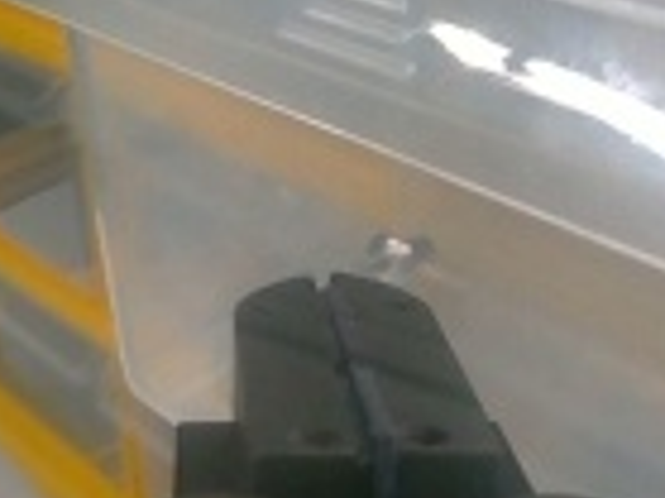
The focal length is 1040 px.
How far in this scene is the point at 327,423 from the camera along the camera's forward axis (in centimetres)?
8.5

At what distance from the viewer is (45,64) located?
288 millimetres

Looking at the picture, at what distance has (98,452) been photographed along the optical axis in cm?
39.1

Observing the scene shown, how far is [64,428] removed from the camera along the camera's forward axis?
0.410 m

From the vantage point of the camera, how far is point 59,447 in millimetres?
408

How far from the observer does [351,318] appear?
105 mm

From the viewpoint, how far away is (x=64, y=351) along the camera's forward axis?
13.59 inches
